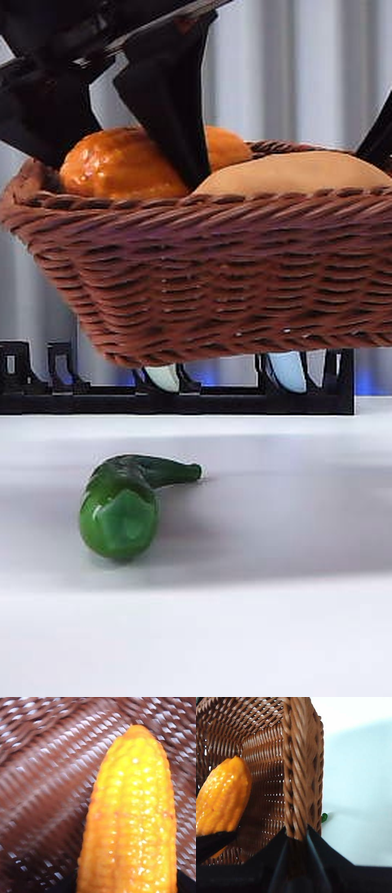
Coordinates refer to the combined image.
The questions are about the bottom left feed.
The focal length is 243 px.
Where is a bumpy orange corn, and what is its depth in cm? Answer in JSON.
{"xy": [129, 842], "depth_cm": 9.7}
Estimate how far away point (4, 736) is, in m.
0.163
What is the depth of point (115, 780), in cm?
10.4
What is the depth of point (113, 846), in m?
0.098
